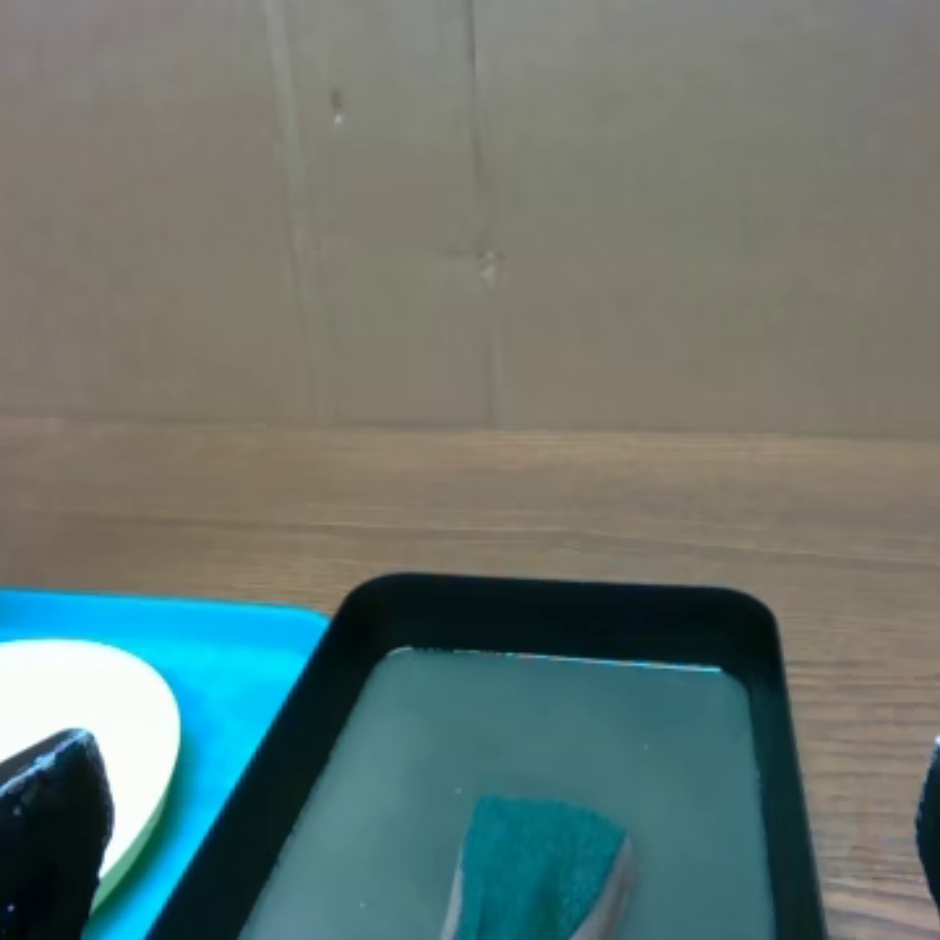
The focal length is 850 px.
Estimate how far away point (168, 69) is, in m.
0.59
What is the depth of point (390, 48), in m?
0.56
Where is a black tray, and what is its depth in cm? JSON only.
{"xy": [588, 622], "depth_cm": 38.3}
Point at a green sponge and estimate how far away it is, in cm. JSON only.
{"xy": [544, 878], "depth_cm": 25.9}
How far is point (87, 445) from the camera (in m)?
0.67
